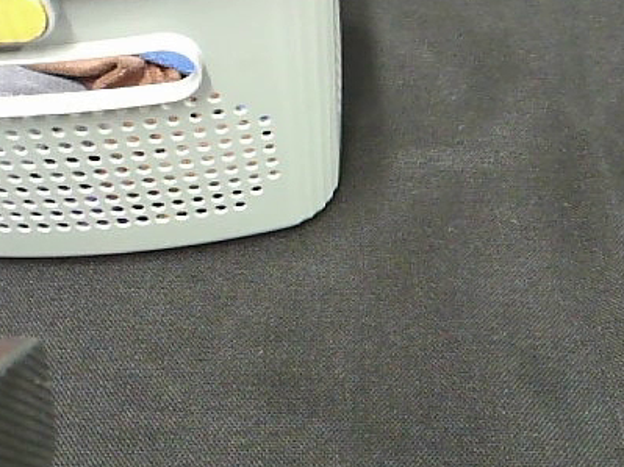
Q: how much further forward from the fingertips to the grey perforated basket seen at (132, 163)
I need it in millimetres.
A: 253 mm
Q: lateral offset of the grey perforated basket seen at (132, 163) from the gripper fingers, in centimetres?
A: 10.7 cm to the left
